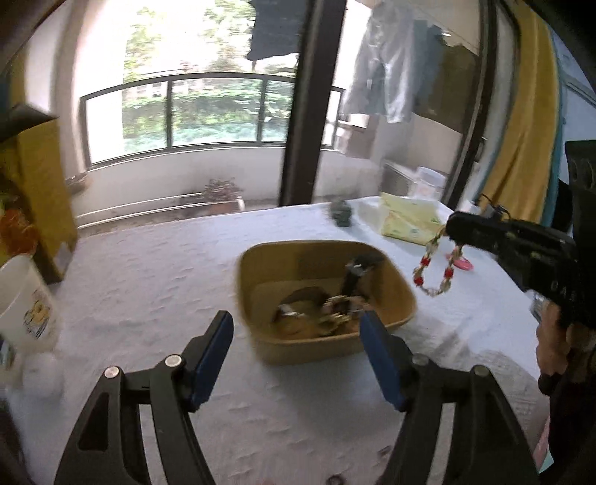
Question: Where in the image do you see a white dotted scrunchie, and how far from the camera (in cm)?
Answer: This image doesn't seem to have a white dotted scrunchie in it.

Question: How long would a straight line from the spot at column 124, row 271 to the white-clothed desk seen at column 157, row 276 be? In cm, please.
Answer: The segment joining the spot at column 124, row 271 and the white-clothed desk seen at column 157, row 276 has a length of 5.4 centimeters.

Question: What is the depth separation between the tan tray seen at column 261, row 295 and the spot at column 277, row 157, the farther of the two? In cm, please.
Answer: Relative to the tan tray seen at column 261, row 295, the spot at column 277, row 157 is further back by 157.1 centimeters.

